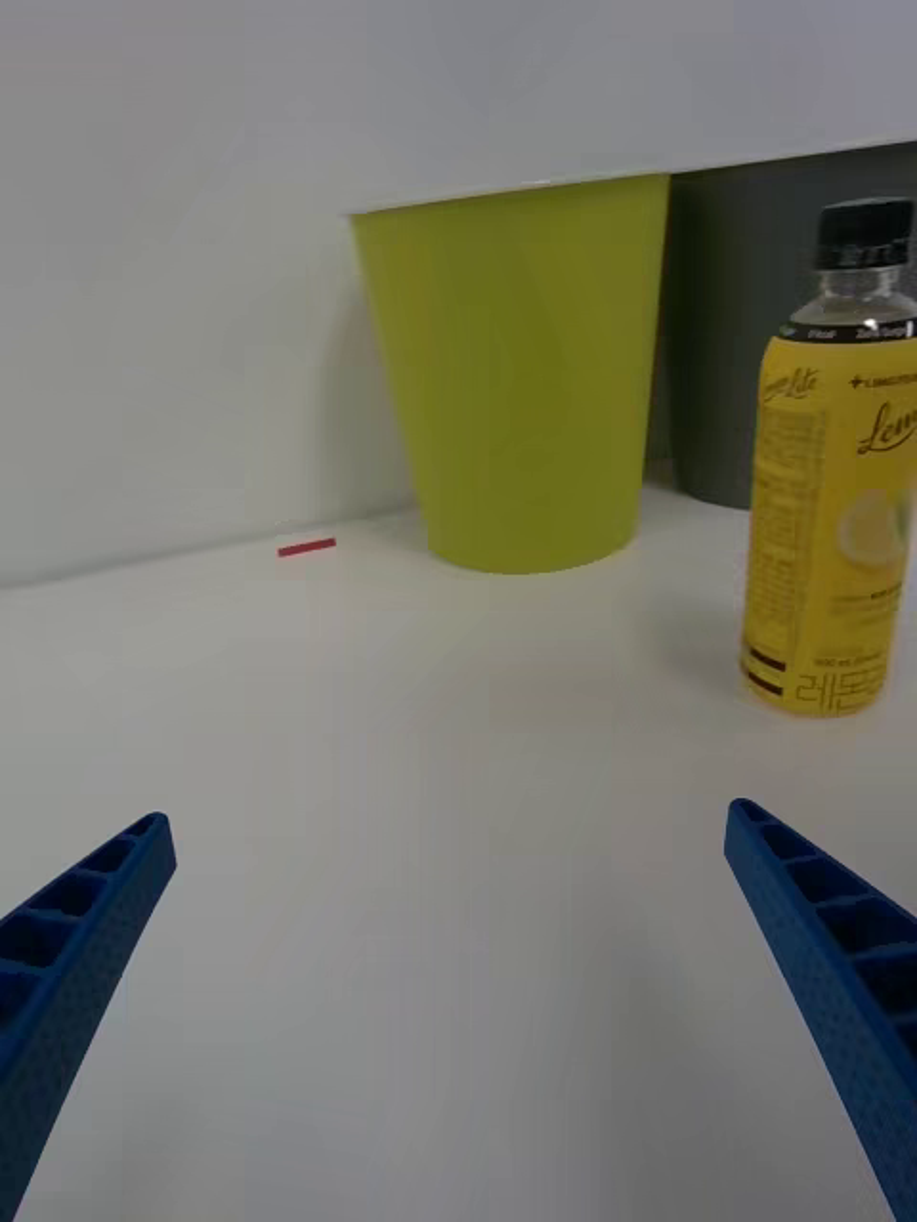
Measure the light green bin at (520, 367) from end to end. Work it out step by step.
True size ≈ 22.4 cm
Opposite edges: (509, 194), (563, 568)
Size in the image = √((563 - 509)² + (568 - 194)²) = 378 px
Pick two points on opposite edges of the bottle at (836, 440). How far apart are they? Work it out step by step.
True size ≈ 20.6 cm
Opposite edges: (818, 715), (852, 201)
Size in the image = √((852 - 818)² + (715 - 201)²) = 515 px
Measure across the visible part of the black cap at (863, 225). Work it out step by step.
True size ≈ 2.3 cm
Opposite edges: (862, 198), (865, 267)
Size in the image = √((865 - 862)² + (267 - 198)²) = 69 px
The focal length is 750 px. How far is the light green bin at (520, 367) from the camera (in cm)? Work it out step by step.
Depth = focal length × true size / size in the image = 750 × 22.4 / 378 = 44.4 cm
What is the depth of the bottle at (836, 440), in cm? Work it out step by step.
Depth = focal length × true size / size in the image = 750 × 20.6 / 515 = 30.0 cm
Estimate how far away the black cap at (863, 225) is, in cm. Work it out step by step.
Depth = focal length × true size / size in the image = 750 × 2.3 / 69 = 25.0 cm
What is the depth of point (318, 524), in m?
0.629
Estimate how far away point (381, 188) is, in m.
0.534
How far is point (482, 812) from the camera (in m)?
0.309
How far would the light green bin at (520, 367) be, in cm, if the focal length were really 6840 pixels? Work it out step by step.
Depth = focal length × true size / size in the image = 6840 × 22.4 / 378 = 405.3 cm
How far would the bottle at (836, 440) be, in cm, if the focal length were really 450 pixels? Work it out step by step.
Depth = focal length × true size / size in the image = 450 × 20.6 / 515 = 18.0 cm
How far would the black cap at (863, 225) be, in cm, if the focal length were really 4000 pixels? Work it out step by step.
Depth = focal length × true size / size in the image = 4000 × 2.3 / 69 = 133.3 cm
